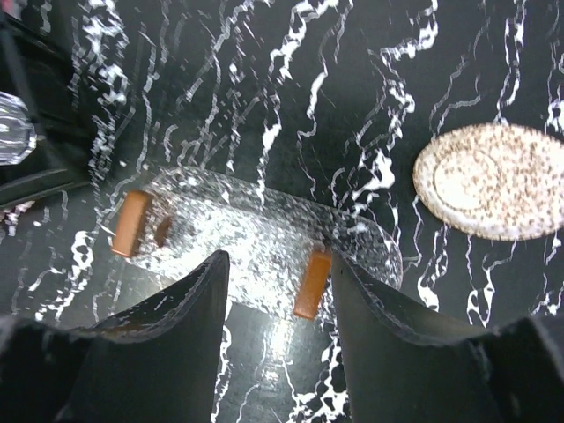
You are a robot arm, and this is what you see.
The speckled dish located at 490,178 is located 0.299 m from the end effector's fingertips.
